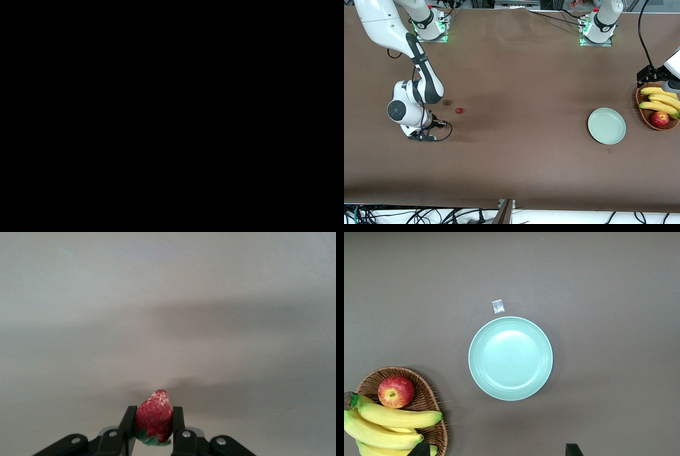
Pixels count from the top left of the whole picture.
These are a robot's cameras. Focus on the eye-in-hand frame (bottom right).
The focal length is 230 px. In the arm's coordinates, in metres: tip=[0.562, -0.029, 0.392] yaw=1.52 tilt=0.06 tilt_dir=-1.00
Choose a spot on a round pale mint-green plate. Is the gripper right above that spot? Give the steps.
Round pale mint-green plate: pixel (510, 358)
Where the gripper would land: (516, 368)
Gap right in the image ≈ -0.015 m
Gap up in the image ≈ 0.023 m
Image right, in the arm's axes = (cos(yaw), sin(yaw)) = (cos(1.52), sin(1.52)) = (0.051, 0.999)
Image up, in the arm's axes = (-sin(yaw), cos(yaw)) = (-0.999, 0.051)
Move = gap right * image right + gap up * image up = -0.015 * (0.051, 0.999) + 0.023 * (-0.999, 0.051) = (-0.024, -0.014) m
Target = tip + move = (0.562, -0.029) + (-0.024, -0.014) = (0.538, -0.043) m
Length of the move = sqrt((-0.024)^2 + (-0.014)^2) = 0.028 m
Lined up (within 0.02 m)? 0.028 >= 0.02, so no
